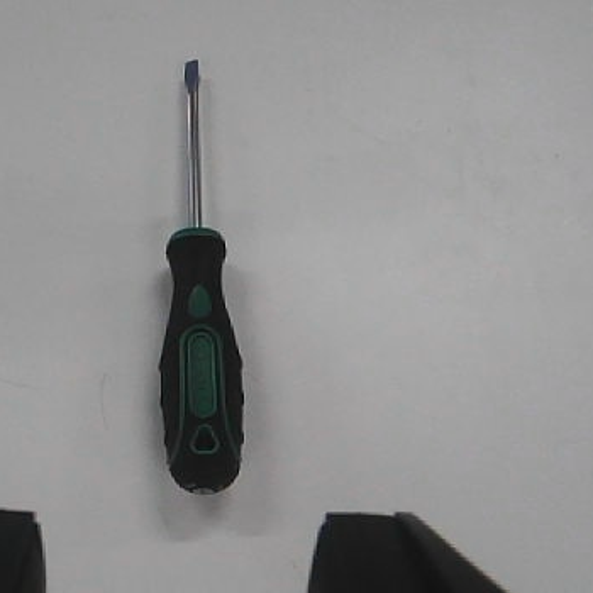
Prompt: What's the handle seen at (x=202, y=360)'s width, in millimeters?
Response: 30 mm

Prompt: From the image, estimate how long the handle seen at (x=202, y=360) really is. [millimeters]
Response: 107 mm

